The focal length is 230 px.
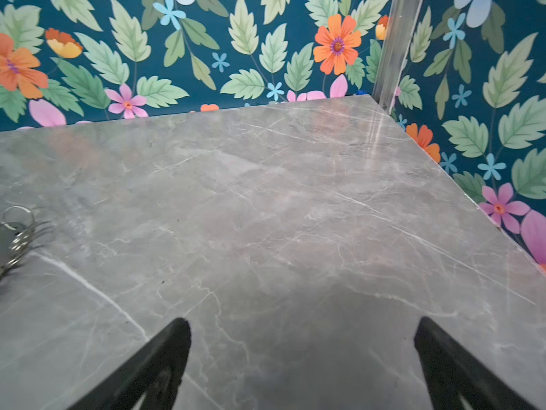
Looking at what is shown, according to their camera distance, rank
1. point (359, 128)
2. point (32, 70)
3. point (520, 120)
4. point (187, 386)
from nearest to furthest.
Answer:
point (187, 386) → point (520, 120) → point (359, 128) → point (32, 70)

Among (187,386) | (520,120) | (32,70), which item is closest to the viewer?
(187,386)

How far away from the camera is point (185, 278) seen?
20.7 centimetres

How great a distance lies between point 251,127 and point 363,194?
20.2 cm

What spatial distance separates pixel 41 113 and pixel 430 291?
1.960ft

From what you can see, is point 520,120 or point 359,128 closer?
point 520,120

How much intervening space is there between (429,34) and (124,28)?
1.513ft

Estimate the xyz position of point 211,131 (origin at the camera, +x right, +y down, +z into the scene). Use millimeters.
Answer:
(-91, -106, 362)

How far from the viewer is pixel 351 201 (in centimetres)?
24.7

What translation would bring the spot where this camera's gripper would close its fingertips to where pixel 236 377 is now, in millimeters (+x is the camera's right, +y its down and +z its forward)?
(-34, 57, 62)

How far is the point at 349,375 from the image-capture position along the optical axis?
5.86 inches

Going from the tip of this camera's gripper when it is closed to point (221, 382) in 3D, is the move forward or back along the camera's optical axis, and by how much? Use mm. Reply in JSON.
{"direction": "forward", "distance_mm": 61}

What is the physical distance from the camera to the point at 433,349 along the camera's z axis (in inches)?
3.04

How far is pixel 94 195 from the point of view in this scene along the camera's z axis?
28.5 cm

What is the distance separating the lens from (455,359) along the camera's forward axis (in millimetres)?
67

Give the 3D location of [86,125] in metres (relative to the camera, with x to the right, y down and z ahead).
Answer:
(-0.286, -0.117, 0.394)

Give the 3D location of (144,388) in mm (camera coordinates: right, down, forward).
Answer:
(-39, 53, 79)

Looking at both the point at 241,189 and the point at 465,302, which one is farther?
the point at 241,189

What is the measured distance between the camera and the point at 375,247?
207 mm

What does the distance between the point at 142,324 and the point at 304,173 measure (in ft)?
0.68

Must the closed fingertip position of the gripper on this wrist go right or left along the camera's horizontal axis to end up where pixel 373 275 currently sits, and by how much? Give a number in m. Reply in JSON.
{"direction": "right", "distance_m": 0.076}

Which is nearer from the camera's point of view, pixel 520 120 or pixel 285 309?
pixel 285 309

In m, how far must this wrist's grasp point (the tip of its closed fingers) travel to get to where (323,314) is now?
0.09

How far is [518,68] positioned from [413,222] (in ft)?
0.67

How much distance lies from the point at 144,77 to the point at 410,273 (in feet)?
1.52

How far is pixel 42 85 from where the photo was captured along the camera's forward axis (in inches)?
15.63

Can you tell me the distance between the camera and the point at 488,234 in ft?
0.67
